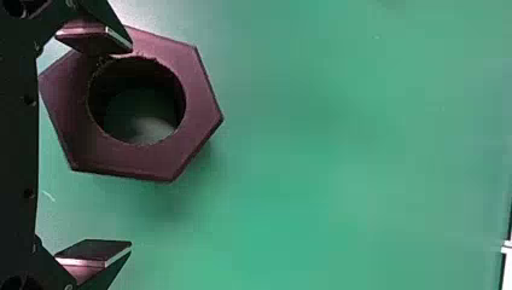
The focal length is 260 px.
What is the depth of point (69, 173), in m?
0.173
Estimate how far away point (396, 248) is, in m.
0.276
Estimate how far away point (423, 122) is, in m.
0.314
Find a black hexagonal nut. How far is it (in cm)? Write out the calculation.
Position in the image: (164, 63)
Edge pixels: (59, 140), (208, 79)
Size in the image = sqrt((208 - 59)**2 + (140 - 79)**2) = 161 px
Physical size ~ 8.5 cm
Depth = focal length * physical size / size in the image = 260 * 8.5 / 161 = 13.7 cm
